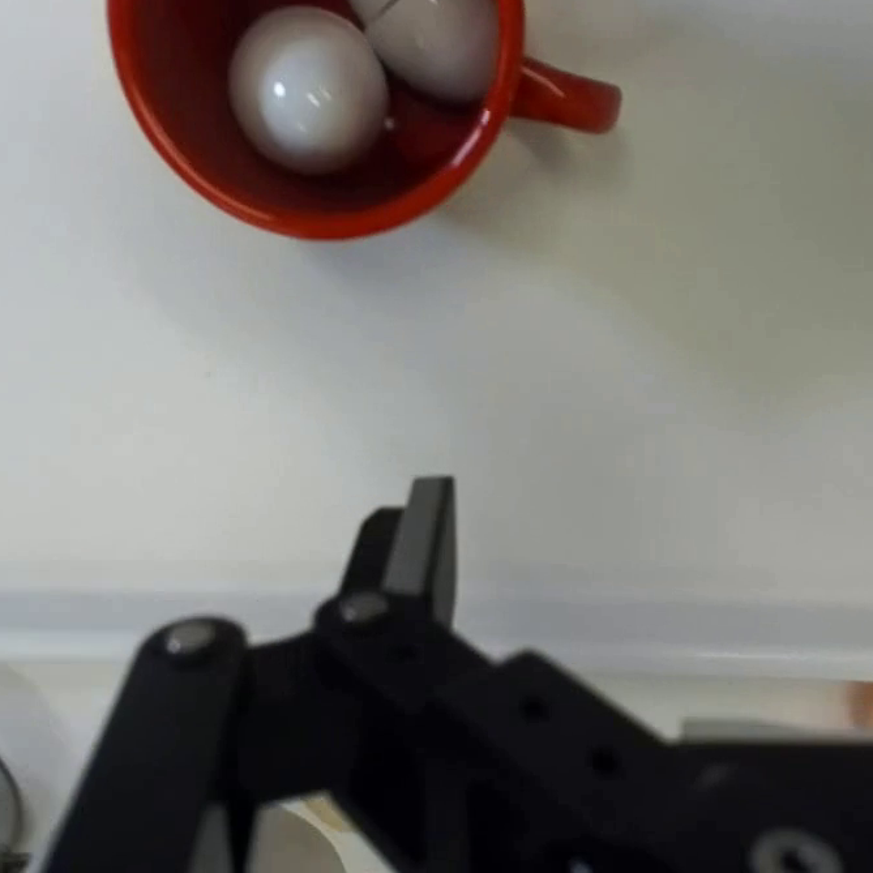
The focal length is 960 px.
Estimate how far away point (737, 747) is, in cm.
9.7
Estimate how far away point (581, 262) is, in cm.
29.4
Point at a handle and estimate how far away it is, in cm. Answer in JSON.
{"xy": [573, 101], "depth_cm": 22.4}
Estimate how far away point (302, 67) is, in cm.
23.3
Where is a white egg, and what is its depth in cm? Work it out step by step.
Pixel: (306, 75)
Edges: (264, 15), (349, 163)
Apparent span = √((349 − 264)² + (163 − 15)²) = 171 px
True span ≈ 4.1 cm
Depth = focal length × true span / apparent span = 960 × 4.1 / 171 = 23.0 cm
